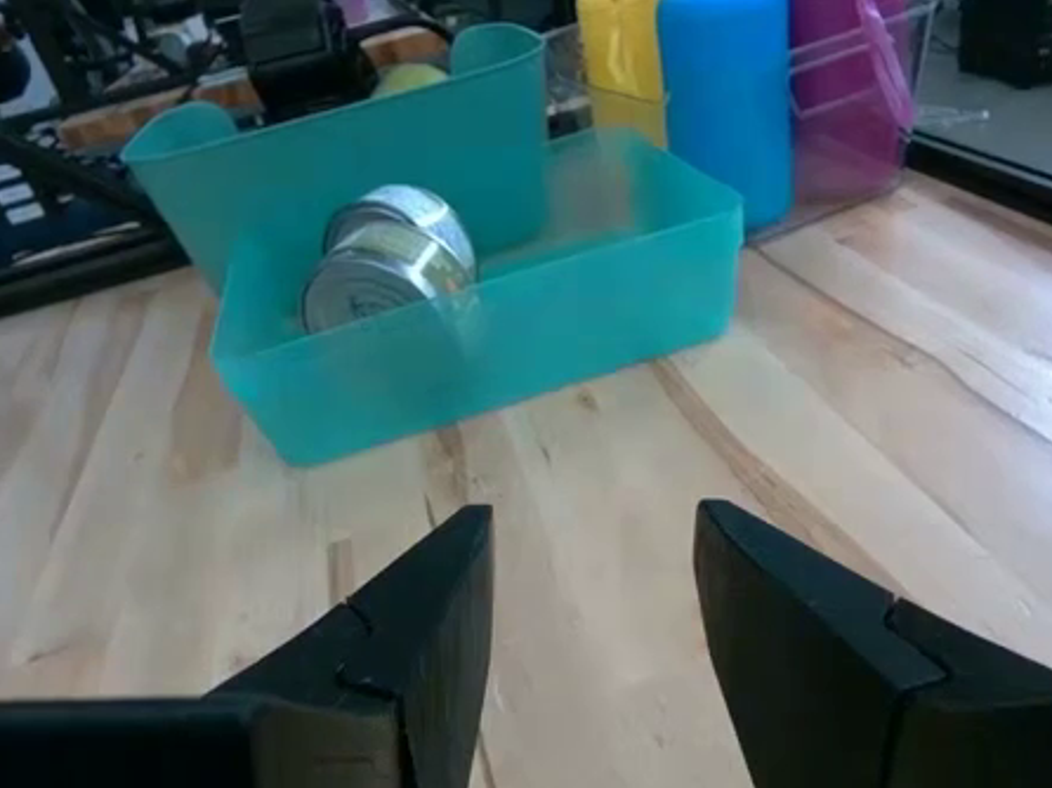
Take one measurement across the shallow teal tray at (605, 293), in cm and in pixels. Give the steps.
Physical size: about 23.9 cm
Opposite edges: (218, 367), (739, 208)
Size in the image = sqrt((739 - 218)^2 + (367 - 208)^2) = 545 px
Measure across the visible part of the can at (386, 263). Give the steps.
Physical size: about 7.2 cm
Opposite edges: (304, 286), (447, 246)
Size in the image = sqrt((447 - 304)^2 + (286 - 246)^2) = 148 px
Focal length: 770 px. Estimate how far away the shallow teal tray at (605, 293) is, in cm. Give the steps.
Depth = focal length * physical size / size in the image = 770 * 23.9 / 545 = 33.8 cm
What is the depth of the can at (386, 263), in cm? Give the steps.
Depth = focal length * physical size / size in the image = 770 * 7.2 / 148 = 37.5 cm
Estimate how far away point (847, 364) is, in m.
0.348
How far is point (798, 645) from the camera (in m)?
0.073
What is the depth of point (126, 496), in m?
0.381
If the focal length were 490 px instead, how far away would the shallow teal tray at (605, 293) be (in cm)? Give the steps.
Depth = focal length * physical size / size in the image = 490 * 23.9 / 545 = 21.5 cm
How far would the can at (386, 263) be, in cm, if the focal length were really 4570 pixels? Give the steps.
Depth = focal length * physical size / size in the image = 4570 * 7.2 / 148 = 222.3 cm
